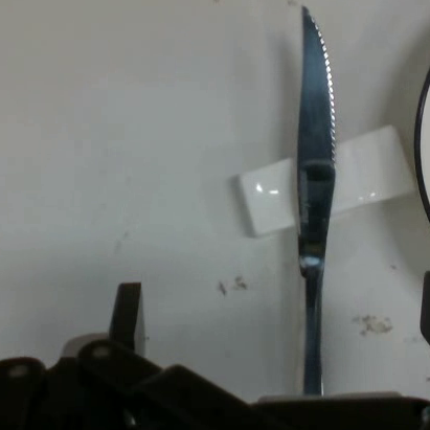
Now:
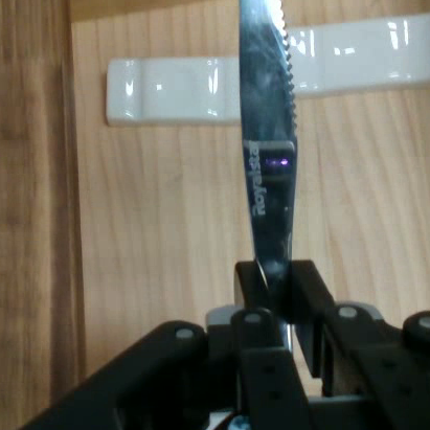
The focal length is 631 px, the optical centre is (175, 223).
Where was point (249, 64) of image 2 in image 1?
moved
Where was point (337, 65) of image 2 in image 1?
out of view
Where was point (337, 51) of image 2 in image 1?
out of view
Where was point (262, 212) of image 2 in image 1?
moved
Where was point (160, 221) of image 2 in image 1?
out of view
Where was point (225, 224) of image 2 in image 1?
out of view
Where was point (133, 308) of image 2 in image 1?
out of view
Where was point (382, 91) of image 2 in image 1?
out of view
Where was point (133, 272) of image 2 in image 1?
out of view
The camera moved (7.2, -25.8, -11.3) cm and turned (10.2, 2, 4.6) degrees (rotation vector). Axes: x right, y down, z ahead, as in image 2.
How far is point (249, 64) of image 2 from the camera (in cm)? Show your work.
In image 1: it moved, so can't triangulate
Estimated depth ≈ 17.8 cm
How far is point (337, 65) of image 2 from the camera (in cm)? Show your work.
In image 1: out of view, so can't triangulate
Estimated depth ≈ 42.5 cm
